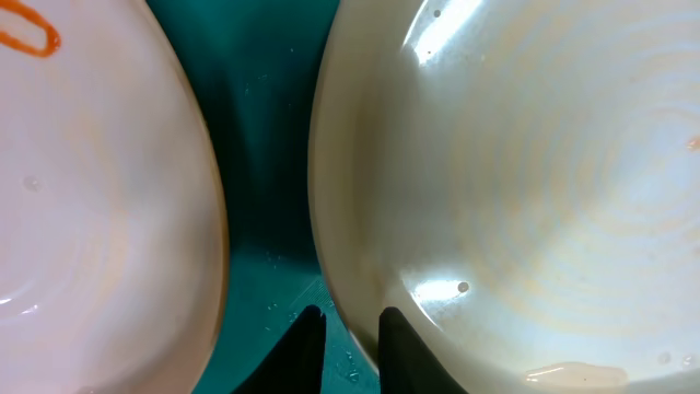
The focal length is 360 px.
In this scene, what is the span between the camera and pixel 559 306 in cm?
11.0

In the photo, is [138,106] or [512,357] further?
[512,357]

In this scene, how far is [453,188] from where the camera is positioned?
0.098m

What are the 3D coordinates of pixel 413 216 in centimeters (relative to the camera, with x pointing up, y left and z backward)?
(-0.5, -1.7, -10.0)

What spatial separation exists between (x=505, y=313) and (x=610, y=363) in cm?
4.5

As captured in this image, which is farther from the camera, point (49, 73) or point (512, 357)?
point (512, 357)

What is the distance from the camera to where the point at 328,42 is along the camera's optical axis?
0.288 feet

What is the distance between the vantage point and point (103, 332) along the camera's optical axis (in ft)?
0.382

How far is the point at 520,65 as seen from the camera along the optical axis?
89 millimetres

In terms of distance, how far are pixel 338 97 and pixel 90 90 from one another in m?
0.065

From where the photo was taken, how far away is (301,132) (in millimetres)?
98

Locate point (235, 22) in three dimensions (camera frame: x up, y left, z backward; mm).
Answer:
(45, 30, -90)

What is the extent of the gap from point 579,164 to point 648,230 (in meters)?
0.030

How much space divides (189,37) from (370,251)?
7.4cm

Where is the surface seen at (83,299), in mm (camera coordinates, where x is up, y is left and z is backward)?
(-32, 85, -112)

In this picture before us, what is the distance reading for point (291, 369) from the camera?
65 mm

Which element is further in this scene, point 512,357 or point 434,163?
point 512,357

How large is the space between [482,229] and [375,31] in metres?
0.061

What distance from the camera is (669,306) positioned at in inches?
4.33

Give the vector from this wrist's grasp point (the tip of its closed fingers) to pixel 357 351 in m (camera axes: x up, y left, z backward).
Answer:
(-0.018, -0.003, -0.025)

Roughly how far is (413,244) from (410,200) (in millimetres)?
13

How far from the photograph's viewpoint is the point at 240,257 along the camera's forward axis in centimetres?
11.1

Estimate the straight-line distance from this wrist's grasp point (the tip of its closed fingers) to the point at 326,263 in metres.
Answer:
0.017

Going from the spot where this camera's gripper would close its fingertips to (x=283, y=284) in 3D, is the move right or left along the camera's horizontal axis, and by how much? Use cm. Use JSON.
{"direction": "left", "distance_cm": 2.1}

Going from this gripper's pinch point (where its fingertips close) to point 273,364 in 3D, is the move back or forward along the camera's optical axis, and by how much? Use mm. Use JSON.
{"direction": "back", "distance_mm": 32}
